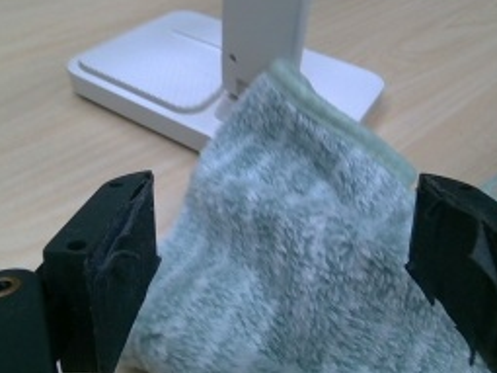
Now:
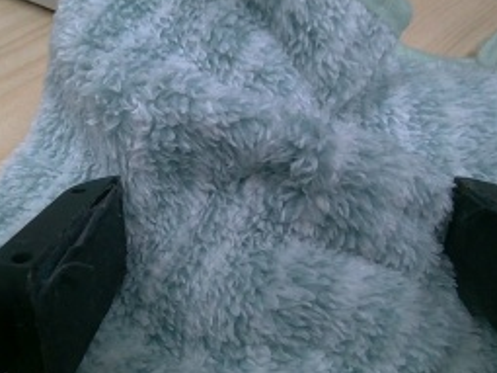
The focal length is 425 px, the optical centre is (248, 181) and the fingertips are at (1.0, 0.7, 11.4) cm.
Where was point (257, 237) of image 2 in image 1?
[327, 289]
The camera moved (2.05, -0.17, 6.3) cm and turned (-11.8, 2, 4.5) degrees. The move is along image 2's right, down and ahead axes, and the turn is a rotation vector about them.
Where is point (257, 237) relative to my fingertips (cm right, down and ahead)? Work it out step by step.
Same point in image 1: (327, 289)
Lens distortion: small
Without the rotation = (327, 289) rotated by (11.8, -2, -4.5) degrees = (314, 193)
Disparity in x = 314 − 257 = 57 px
Pixels from centre = 314 − 248 = 66 px
Depth = (focal length × move right − pixels from centre × move ahead) ÷ disparity = (425 × 2.05 − 66 × 6.3) ÷ 57 = (871.25 − 415.8) ÷ 57 = 455.45 ÷ 57 = 8.0 cm
Right of the camera = (x − centre x) × depth ÷ focal length = (257 − 248) × 8.0 ÷ 425 = 0.2 cm
Down from the camera = (y − centre y) × depth ÷ focal length = (237 − 181) × 8.0 ÷ 425 = 1.1 cm
From the fingertips = (right, down, depth) − fingertips = (0.2, 1.1, 8.0) − (1.0, 0.7, 11.4) = (-0.8, 0.4, -3.4) cm
Between the fingers? maybe
